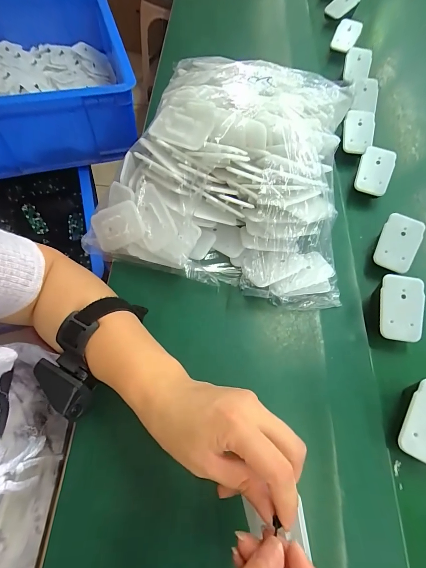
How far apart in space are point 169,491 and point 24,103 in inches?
20.95

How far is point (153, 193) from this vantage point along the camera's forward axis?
1.067 ft

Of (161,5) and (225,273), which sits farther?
(161,5)

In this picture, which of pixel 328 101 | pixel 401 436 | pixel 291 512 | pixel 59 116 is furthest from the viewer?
pixel 59 116

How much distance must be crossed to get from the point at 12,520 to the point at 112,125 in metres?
0.555

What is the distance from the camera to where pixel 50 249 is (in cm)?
31.2

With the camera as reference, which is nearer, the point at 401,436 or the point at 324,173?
the point at 401,436

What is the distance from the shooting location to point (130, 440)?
11.11 inches

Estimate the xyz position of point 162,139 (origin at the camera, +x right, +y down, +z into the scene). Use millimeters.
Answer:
(-54, -156, 321)

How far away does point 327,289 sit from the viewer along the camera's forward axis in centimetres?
33.1

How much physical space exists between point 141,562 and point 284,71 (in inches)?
20.38

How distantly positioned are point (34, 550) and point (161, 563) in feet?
0.464

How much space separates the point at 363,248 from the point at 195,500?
1.134ft

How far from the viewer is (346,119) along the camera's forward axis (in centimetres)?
43.3

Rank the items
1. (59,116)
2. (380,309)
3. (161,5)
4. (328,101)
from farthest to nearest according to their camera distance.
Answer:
(161,5)
(59,116)
(328,101)
(380,309)

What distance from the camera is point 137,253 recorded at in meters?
0.340

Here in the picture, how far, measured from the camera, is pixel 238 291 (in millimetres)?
344

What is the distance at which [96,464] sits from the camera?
27.1cm

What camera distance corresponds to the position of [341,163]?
1.458 ft

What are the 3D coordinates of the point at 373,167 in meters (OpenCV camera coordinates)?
(0.216, -0.156, 0.398)

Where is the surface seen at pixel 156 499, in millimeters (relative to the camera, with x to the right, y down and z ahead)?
(-51, 193, 265)

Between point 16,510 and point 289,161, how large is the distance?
0.430 meters
